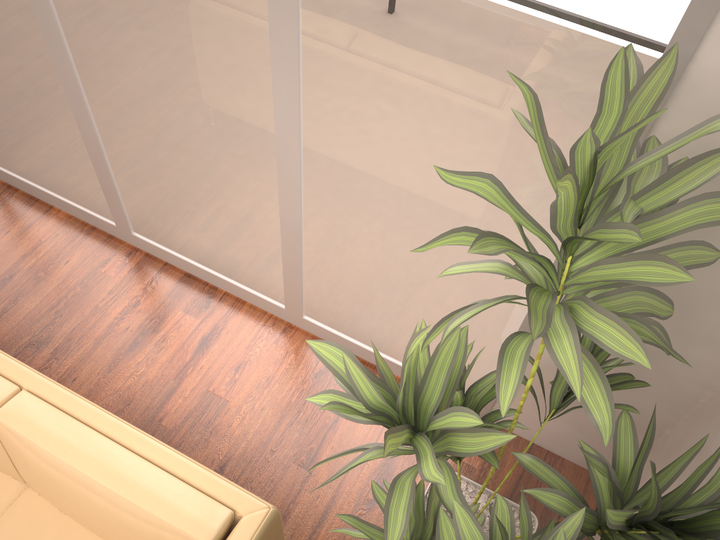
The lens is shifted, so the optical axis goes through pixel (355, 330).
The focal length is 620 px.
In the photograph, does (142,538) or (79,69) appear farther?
(79,69)

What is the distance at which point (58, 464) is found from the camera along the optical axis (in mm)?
1818

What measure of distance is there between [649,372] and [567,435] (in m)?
0.63

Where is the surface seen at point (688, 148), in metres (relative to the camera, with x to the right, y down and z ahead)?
(0.80, -0.43, 1.48)

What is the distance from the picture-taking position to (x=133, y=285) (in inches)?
125

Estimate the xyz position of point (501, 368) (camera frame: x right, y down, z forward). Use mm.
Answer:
(295, 76, 1252)

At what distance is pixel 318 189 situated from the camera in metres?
2.23

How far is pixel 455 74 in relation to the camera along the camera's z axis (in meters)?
1.63

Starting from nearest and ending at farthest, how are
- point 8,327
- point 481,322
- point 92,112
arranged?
point 481,322 → point 92,112 → point 8,327

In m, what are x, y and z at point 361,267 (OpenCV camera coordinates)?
(0.03, -0.25, 2.46)

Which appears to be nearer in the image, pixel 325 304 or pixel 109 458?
pixel 109 458

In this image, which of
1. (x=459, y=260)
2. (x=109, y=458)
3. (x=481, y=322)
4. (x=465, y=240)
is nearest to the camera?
(x=465, y=240)

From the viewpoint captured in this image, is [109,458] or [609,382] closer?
[609,382]

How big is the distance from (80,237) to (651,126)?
2847 millimetres

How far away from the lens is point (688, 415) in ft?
7.17

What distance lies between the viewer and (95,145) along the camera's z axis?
2726 mm

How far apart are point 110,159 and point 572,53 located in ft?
6.82

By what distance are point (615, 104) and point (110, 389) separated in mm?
2494

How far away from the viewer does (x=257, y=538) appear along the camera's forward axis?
178 cm

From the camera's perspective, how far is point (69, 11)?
2.17 metres

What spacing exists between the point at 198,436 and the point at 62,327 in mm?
913

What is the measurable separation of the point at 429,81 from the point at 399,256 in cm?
74

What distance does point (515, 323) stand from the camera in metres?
2.26
